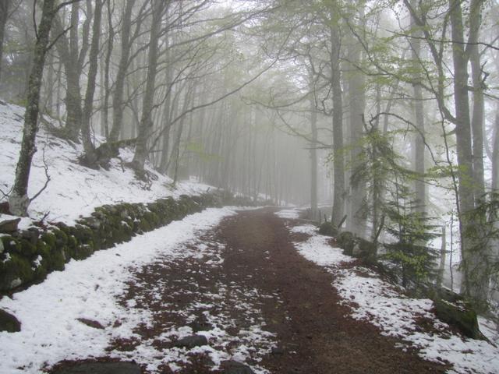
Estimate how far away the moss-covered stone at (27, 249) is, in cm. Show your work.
Opposite edges: (28, 238), (28, 257)
Actual size ≈ 25.8 cm
Size in pixels = 257 − 238 = 19 px
Focal length ≈ 310 px
Depth = focal length × actual size ÷ size in pixels = 310 × 25.8 ÷ 19 = 420.9 cm
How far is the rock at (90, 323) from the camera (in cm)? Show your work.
Opposite edges: (77, 319), (104, 326)
Actual size ≈ 34.2 cm
Size in pixels = √((104 − 77)² + (326 − 319)²) = 28 px
Depth = focal length × actual size ÷ size in pixels = 310 × 34.2 ÷ 28 = 378.6 cm
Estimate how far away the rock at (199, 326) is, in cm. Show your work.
Opposite edges: (189, 326), (212, 326)
Actual size ≈ 30.4 cm
Size in pixels = 212 − 189 = 23 px
Depth = focal length × actual size ÷ size in pixels = 310 × 30.4 ÷ 23 = 409.7 cm
